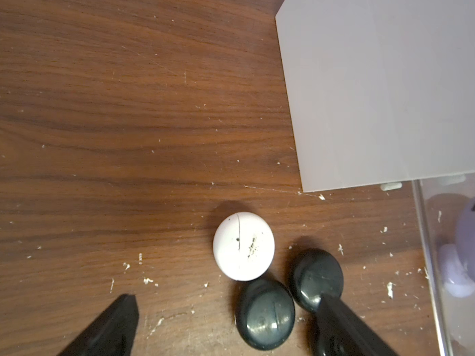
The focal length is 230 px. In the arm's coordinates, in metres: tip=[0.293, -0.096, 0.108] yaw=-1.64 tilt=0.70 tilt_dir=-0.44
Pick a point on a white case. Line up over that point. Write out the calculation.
White case: pixel (244, 246)
Going straight down, the gripper lands at: (191, 254)
Offset right in the image ≈ 0.036 m
Offset up in the image ≈ 0.006 m
Image right, in the arm's axes = (cos(yaw), sin(yaw)) = (cos(-1.64), sin(-1.64)) = (-0.069, -0.998)
Image up, in the arm's axes = (-sin(yaw), cos(yaw)) = (0.998, -0.069)
Move = offset right * image right + offset up * image up = 0.036 * (-0.069, -0.998) + 0.006 * (0.998, -0.069) = (0.004, -0.036) m
New position = tip + move = (0.293, -0.096) + (0.004, -0.036) = (0.297, -0.132) m
Distance to move = sqrt(0.004^2 + (-0.036)^2) = 0.036 m
Lined up to begin with (within 0.02 m)? 0.036 >= 0.02, so no
